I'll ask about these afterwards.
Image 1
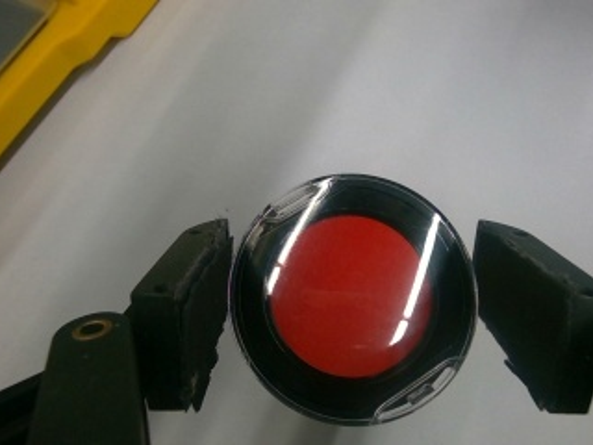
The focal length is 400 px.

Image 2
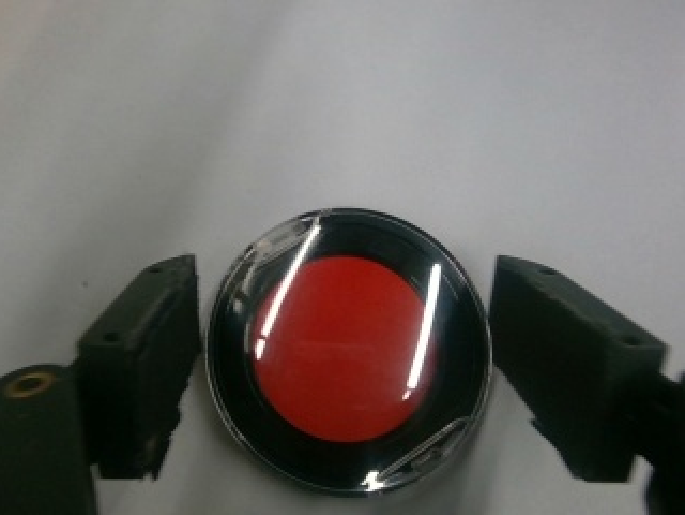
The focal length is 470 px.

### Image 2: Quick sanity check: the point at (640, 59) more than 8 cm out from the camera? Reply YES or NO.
YES

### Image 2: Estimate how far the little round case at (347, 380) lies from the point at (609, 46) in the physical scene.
12.6 cm

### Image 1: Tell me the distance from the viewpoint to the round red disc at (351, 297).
8.3 cm

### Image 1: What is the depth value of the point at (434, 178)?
17.6 cm

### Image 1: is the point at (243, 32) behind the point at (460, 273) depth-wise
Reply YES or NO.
YES

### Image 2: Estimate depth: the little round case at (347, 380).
10.1 cm

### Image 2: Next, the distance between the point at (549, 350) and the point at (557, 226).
5.7 cm

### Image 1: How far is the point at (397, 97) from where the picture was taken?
19.2 cm

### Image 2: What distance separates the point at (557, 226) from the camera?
12.6 cm

